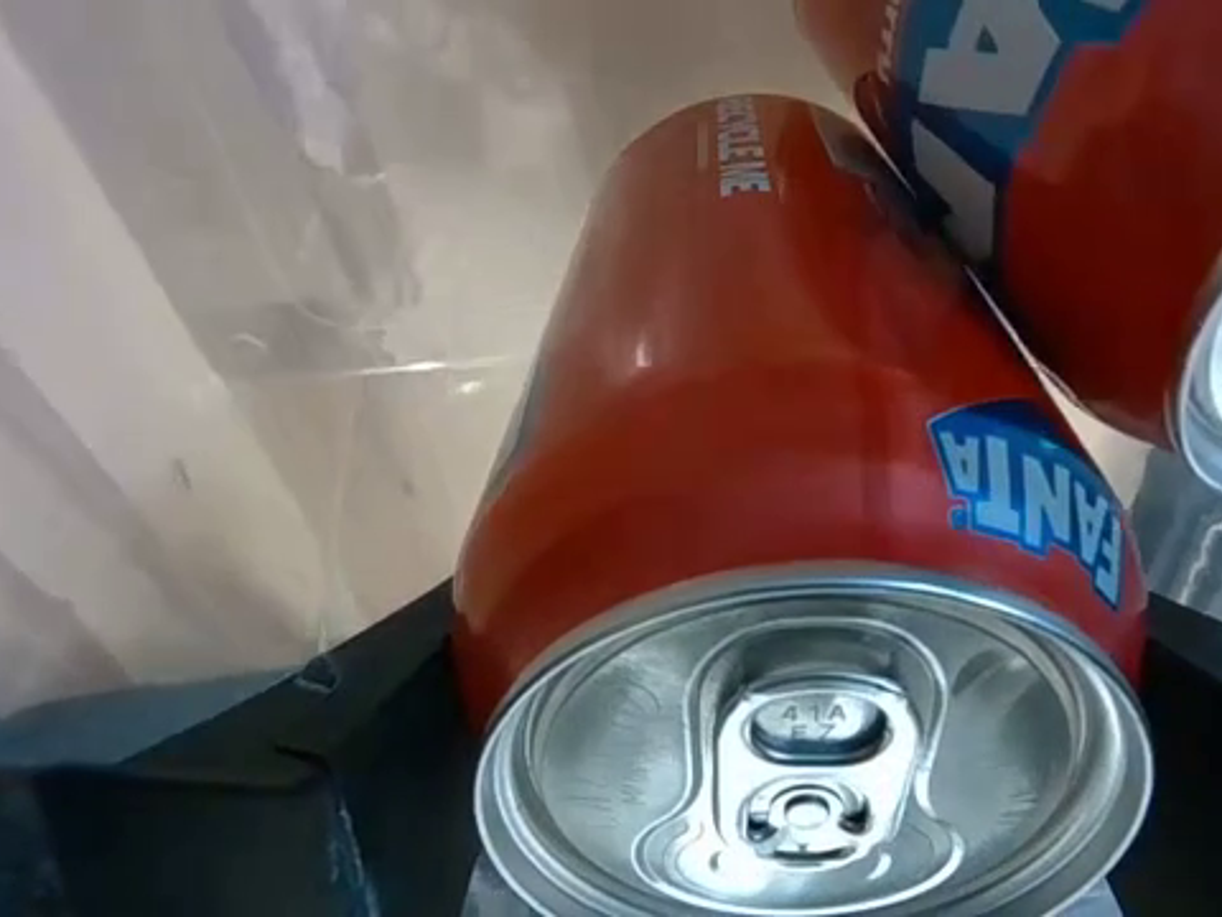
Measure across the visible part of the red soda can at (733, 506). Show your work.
Actual size ~ 5.8 cm
Edges: (482, 506), (1118, 506)
Apparent size = 1118 - 482 = 636 px
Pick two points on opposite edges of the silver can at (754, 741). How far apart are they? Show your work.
Actual size ~ 5.7 cm
Edges: (487, 741), (1144, 741)
Apparent size = 1144 - 487 = 657 px
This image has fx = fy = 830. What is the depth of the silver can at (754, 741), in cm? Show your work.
Distance = focal length * actual size / apparent size = 830 * 5.7 / 657 = 7.2 cm
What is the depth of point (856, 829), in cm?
7.9
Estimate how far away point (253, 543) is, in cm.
25.3
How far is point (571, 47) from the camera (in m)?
0.164
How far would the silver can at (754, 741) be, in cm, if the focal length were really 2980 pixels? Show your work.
Distance = focal length * actual size / apparent size = 2980 * 5.7 / 657 = 25.9 cm
